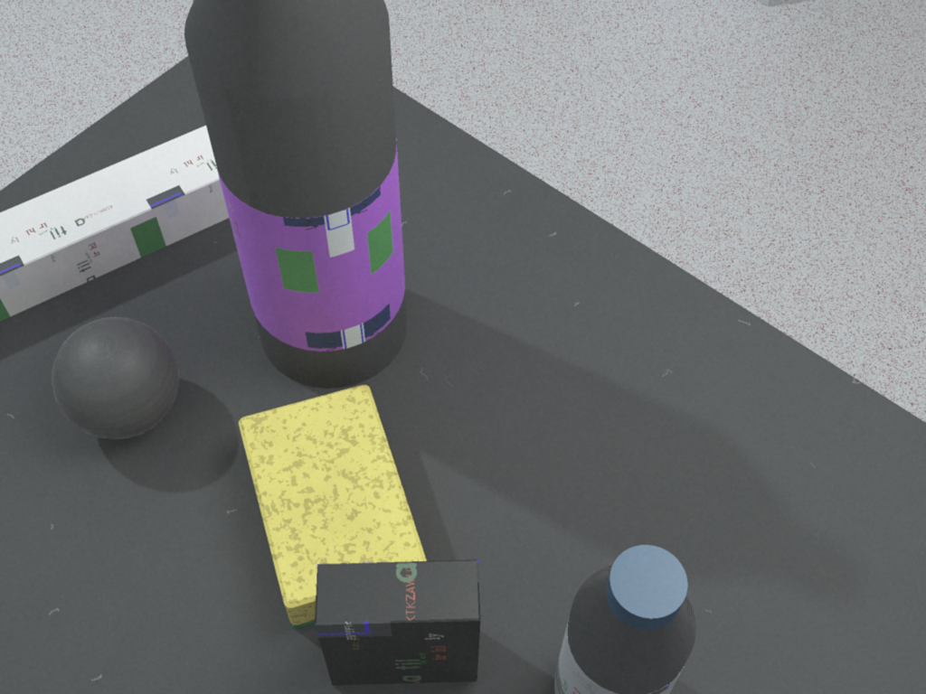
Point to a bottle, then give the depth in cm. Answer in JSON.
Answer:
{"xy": [628, 627], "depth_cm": 46.0}

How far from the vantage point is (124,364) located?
608 millimetres

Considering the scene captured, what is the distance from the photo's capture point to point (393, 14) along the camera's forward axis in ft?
6.578

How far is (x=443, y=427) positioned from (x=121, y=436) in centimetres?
17.6

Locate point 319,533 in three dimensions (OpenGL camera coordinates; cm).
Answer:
(-7.2, -9.4, -58.8)

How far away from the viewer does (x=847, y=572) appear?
616 millimetres

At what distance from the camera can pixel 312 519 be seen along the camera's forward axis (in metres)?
0.593

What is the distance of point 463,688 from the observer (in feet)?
1.907

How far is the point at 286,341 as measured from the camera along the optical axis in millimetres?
641

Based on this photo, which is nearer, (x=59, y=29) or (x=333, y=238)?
(x=333, y=238)

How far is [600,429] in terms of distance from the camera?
2.169ft

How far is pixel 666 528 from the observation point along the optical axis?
629 millimetres

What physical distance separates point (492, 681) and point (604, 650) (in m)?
0.127

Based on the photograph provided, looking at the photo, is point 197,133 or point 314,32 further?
point 197,133

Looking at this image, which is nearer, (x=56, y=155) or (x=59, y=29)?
(x=56, y=155)

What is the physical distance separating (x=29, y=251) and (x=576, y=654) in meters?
0.399

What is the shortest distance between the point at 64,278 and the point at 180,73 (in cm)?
19.1

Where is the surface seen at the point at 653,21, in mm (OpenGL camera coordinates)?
(326, 558, -2001)
